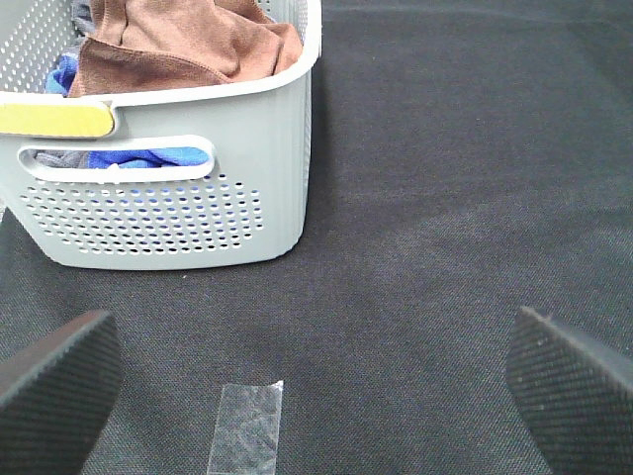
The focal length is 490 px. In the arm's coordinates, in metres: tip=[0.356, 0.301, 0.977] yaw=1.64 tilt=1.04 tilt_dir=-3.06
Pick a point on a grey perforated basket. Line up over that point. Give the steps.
Grey perforated basket: pixel (177, 197)
Going straight down, the gripper lands: below the image
Offset right in the image: about -0.097 m
Offset up in the image: about 0.176 m
Image right, in the arm's axes = (cos(yaw), sin(yaw)) = (cos(1.64), sin(1.64)) = (-0.069, 0.998)
Image up, in the arm's axes = (-sin(yaw), cos(yaw)) = (-0.998, -0.069)
Move = offset right * image right + offset up * image up = -0.097 * (-0.069, 0.998) + 0.176 * (-0.998, -0.069) = (-0.169, -0.109) m
Goal = tip + move = (0.356, 0.301) + (-0.169, -0.109) = (0.187, 0.192) m
Distance to move = sqrt((-0.169)^2 + (-0.109)^2) = 0.201 m
Already lined up (within 0.02 m)? 0.201 >= 0.02, so no
